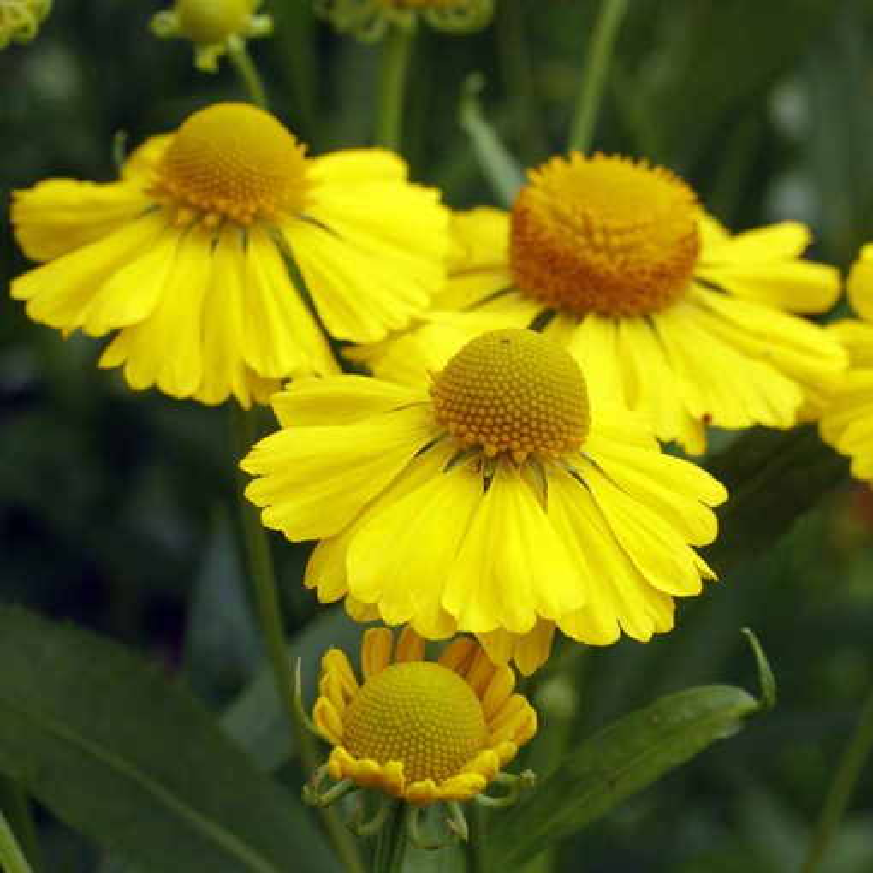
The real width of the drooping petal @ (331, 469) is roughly 0.4 inches.
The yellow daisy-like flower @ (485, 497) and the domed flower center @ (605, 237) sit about 2.3 inches from each other.
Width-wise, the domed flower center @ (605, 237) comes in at 0.9 inches.
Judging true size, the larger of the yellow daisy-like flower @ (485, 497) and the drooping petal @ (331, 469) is the yellow daisy-like flower.
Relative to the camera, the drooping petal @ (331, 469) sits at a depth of 10.7 inches.
